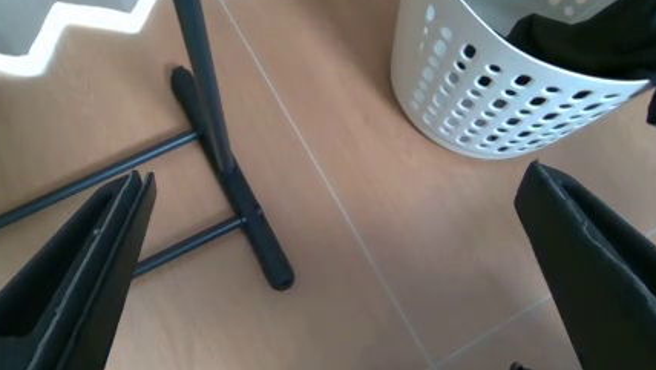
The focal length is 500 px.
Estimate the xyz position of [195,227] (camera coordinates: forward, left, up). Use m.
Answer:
(0.797, 0.215, -0.069)

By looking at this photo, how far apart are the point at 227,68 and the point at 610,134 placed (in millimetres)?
703

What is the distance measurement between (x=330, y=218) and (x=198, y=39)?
43.5 cm

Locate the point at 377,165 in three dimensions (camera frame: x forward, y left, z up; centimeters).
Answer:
(86.9, -8.4, 3.4)

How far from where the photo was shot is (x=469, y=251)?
0.832 meters

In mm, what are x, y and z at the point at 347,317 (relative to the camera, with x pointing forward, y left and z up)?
(775, -29, -205)

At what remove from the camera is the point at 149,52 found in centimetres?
89.7

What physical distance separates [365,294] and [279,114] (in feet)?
1.124

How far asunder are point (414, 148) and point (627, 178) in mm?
381

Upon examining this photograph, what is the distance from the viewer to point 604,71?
625 mm

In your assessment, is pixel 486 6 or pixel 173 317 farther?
pixel 486 6

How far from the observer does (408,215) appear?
0.843 m

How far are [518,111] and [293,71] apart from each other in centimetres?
41.3

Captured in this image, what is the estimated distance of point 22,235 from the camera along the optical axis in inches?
30.02

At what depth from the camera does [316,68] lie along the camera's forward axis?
0.925 m

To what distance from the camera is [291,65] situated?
36.28 inches

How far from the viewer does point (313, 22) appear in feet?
3.150

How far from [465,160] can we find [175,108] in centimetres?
51.2

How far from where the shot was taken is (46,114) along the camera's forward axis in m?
0.836

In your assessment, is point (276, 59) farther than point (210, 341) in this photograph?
Yes
